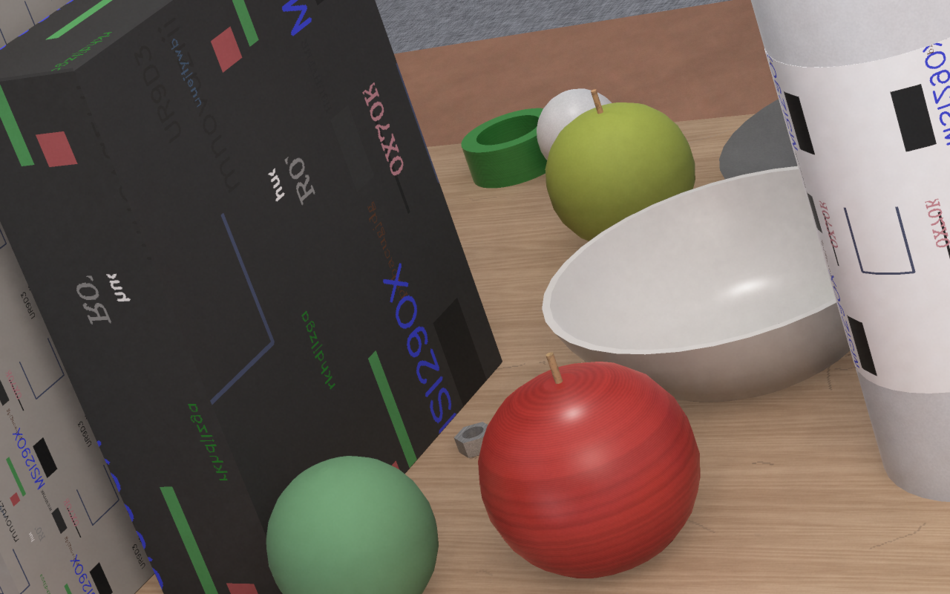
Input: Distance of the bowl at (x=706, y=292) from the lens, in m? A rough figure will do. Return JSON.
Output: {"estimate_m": 0.89}
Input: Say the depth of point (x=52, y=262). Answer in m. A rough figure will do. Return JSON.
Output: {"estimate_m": 0.77}
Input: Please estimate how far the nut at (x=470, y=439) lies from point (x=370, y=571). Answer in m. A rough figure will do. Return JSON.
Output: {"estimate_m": 0.12}
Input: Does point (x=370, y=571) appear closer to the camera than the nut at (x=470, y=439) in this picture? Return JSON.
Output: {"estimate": true}
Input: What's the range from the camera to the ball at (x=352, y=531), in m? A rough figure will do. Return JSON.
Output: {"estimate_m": 0.74}
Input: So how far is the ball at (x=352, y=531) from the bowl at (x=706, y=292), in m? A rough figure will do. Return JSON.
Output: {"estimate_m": 0.22}
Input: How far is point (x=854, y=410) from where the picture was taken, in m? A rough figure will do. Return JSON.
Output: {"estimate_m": 0.80}
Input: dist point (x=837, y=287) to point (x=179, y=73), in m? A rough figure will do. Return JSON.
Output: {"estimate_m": 0.23}
